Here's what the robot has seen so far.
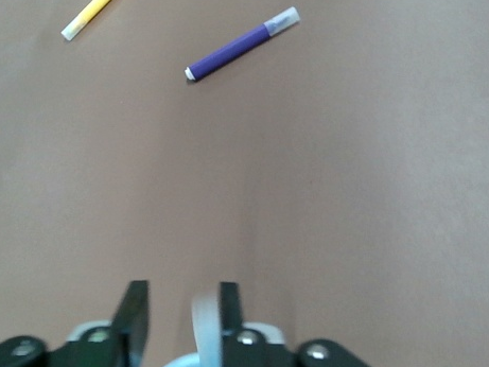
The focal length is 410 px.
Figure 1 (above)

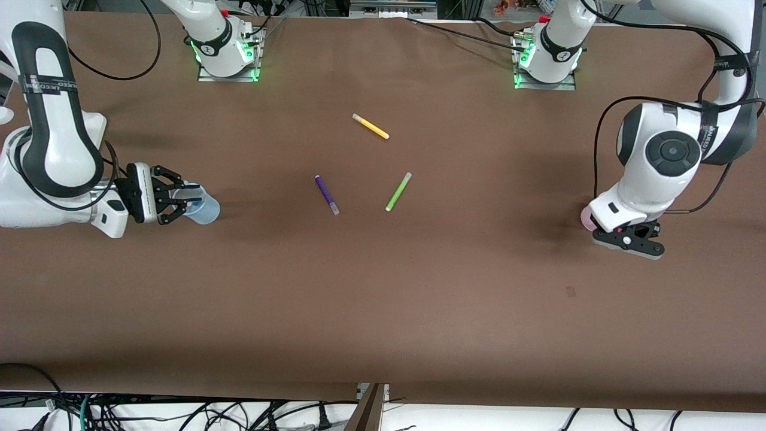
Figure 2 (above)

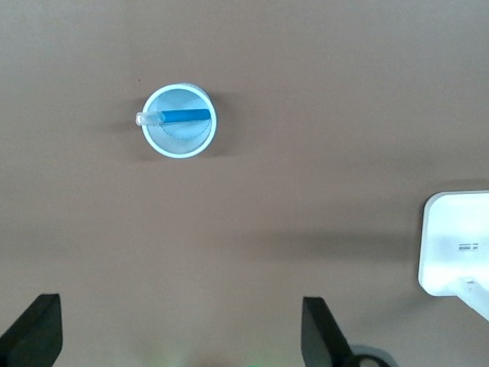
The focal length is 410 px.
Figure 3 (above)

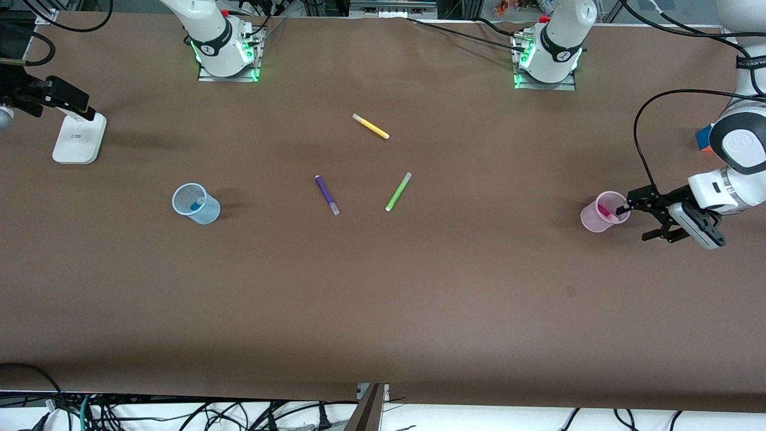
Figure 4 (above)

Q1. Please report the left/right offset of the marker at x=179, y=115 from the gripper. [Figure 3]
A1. left by 0.028 m

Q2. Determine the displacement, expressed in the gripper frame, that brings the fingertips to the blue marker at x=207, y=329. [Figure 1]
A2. right by 0.008 m, down by 0.085 m, forward by 0.134 m

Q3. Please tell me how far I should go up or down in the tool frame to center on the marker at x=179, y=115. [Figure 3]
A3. up by 0.071 m

